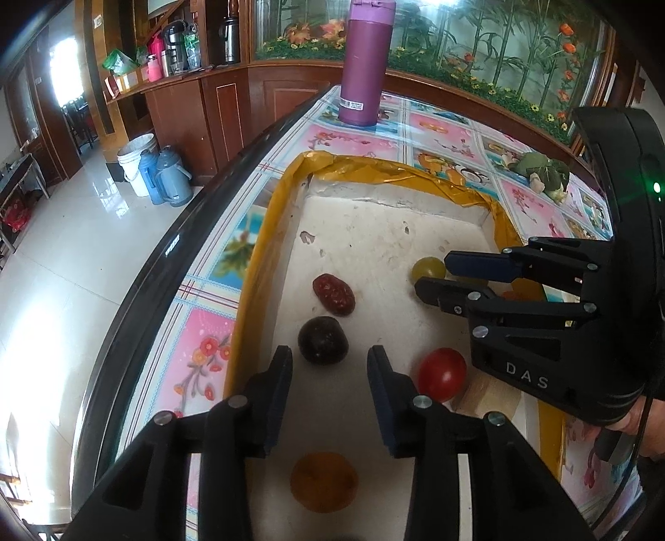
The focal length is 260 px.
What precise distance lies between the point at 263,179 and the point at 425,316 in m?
0.19

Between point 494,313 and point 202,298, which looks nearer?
point 494,313

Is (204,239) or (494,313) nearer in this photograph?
(494,313)

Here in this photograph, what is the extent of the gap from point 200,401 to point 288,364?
68 mm

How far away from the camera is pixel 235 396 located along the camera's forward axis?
77mm

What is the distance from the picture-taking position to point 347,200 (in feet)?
0.69

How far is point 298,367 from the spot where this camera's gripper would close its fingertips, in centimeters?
2.1

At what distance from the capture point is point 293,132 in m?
0.28

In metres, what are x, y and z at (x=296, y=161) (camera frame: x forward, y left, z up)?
(0.170, 0.023, 0.092)

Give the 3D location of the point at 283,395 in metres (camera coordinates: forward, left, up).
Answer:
(0.092, 0.017, -0.042)

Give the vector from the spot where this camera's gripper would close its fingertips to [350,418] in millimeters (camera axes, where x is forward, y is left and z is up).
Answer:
(-5, -13, -37)

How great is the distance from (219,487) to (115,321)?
17.7 cm

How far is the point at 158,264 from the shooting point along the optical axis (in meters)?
0.17

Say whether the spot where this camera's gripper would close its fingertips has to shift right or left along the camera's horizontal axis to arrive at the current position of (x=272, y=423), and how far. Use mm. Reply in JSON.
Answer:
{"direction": "left", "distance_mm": 18}

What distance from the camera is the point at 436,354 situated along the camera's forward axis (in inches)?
5.00

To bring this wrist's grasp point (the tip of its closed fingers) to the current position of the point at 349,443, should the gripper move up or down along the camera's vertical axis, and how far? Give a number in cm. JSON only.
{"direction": "down", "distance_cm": 4.9}

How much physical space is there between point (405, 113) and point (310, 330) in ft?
1.45

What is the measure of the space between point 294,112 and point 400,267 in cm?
31.8

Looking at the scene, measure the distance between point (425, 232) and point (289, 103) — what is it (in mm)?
1222

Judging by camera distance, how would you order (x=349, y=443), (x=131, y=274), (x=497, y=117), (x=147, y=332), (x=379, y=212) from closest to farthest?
(x=349, y=443)
(x=147, y=332)
(x=379, y=212)
(x=497, y=117)
(x=131, y=274)

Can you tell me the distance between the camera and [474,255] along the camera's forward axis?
14.7cm

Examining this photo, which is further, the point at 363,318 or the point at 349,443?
the point at 363,318

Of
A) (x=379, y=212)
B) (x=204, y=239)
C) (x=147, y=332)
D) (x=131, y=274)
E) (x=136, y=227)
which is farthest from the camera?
(x=136, y=227)

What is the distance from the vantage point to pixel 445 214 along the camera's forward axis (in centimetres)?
21.4

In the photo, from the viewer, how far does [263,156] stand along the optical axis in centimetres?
24.5

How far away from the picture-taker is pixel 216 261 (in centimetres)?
17.5

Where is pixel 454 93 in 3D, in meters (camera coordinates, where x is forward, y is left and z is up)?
(0.785, -0.558, 0.855)
